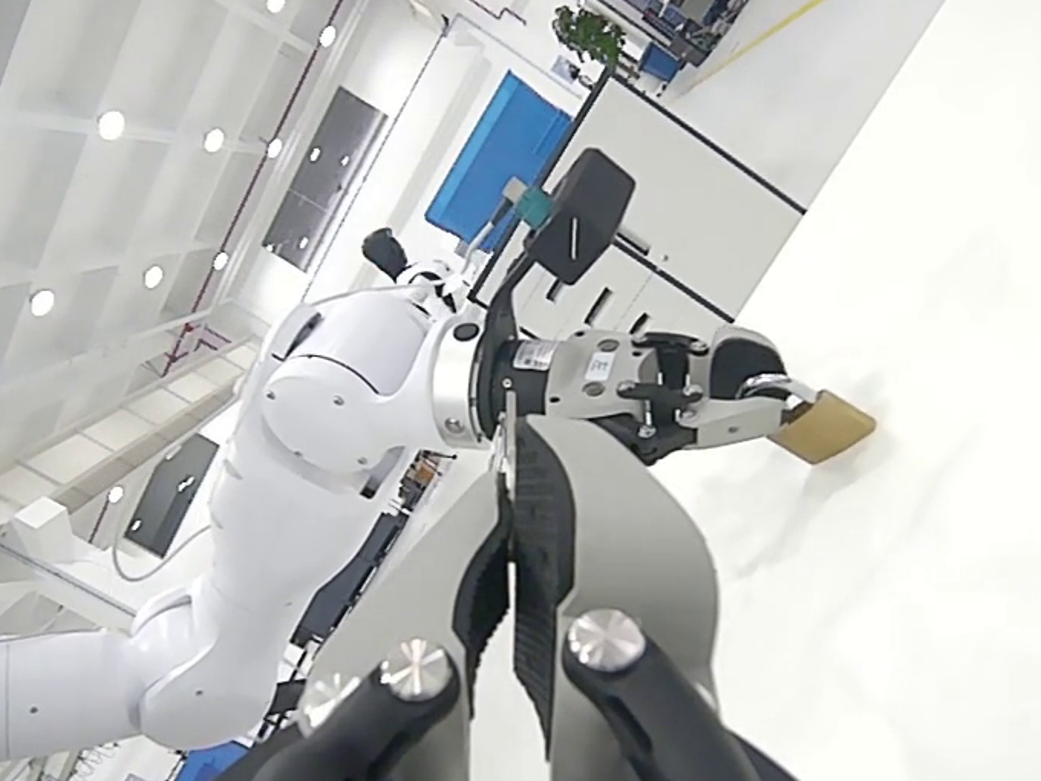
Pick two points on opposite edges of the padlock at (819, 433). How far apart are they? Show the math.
Actual size ≈ 3.7 cm
Edges: (795, 455), (852, 406)
Apparent size = sqrt((852 - 795)^2 + (455 - 406)^2) = 75 px
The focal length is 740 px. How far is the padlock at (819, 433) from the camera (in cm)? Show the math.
Distance from the camera = focal length * actual size / apparent size = 740 * 3.7 / 75 = 36.5 cm
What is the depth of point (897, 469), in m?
0.323
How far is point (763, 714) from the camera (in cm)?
33.0
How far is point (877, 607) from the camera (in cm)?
29.2
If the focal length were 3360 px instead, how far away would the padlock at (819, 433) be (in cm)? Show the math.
Distance from the camera = focal length * actual size / apparent size = 3360 * 3.7 / 75 = 165.8 cm
